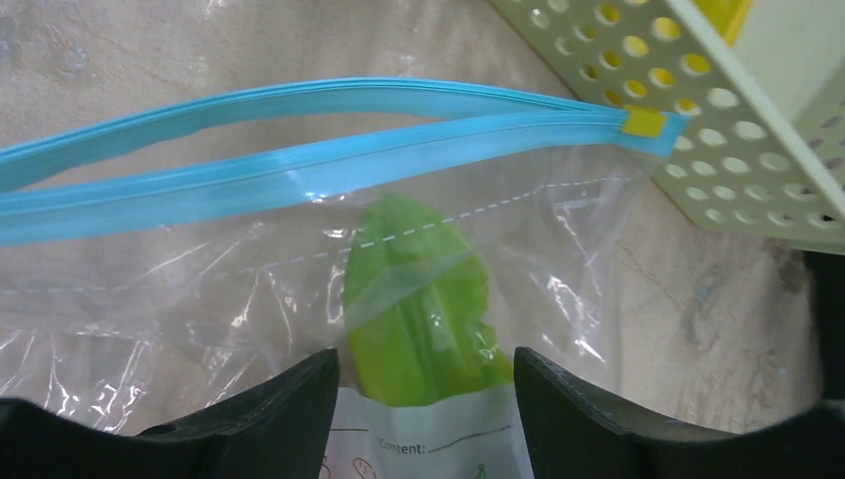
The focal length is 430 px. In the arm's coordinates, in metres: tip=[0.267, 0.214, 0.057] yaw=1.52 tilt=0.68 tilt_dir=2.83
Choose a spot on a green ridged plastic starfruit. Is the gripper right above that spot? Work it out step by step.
Green ridged plastic starfruit: pixel (429, 356)
Where the gripper would land: (423, 351)
Offset right in the image ~ 0.001 m
Offset up in the image ~ -0.001 m
Image right, in the arm's axes = (cos(yaw), sin(yaw)) = (cos(1.52), sin(1.52)) = (0.051, 0.999)
Image up, in the arm's axes = (-sin(yaw), cos(yaw)) = (-0.999, 0.051)
Move = offset right * image right + offset up * image up = 0.001 * (0.051, 0.999) + (-0.001) * (-0.999, 0.051) = (0.001, 0.001) m
Goal = tip + move = (0.267, 0.214) + (0.001, 0.001) = (0.268, 0.215) m
Length of the move = sqrt(0.001**2 + 0.001**2) = 0.001 m
Lined up (within 0.02 m)? 0.001 < 0.02, so yes
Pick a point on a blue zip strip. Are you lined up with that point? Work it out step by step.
Blue zip strip: pixel (122, 134)
Where the gripper would land: (423, 351)
Offset right in the image ~ -0.085 m
Offset up in the image ~ 0.069 m
Image right, in the arm's axes = (cos(yaw), sin(yaw)) = (cos(1.52), sin(1.52)) = (0.051, 0.999)
Image up, in the arm's axes = (-sin(yaw), cos(yaw)) = (-0.999, 0.051)
Move = offset right * image right + offset up * image up = -0.085 * (0.051, 0.999) + 0.069 * (-0.999, 0.051) = (-0.073, -0.081) m
Goal = tip + move = (0.267, 0.214) + (-0.073, -0.081) = (0.194, 0.133) m
Length of the move = sqrt((-0.073)**2 + (-0.081)**2) = 0.109 m
Lined up (within 0.02 m)? 0.109 >= 0.02, so no
